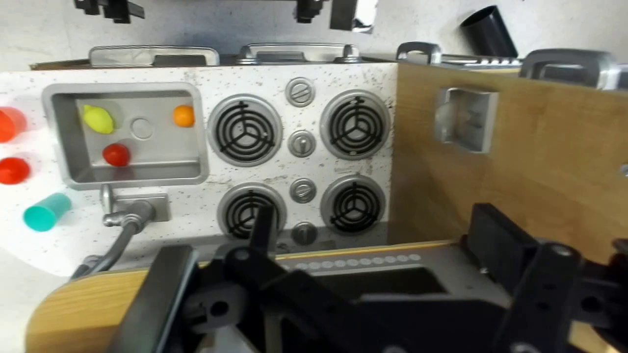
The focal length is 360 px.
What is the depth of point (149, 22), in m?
1.06
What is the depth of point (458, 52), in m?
1.14
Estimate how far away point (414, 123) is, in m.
0.57
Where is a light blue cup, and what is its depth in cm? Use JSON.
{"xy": [42, 214], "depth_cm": 57.9}
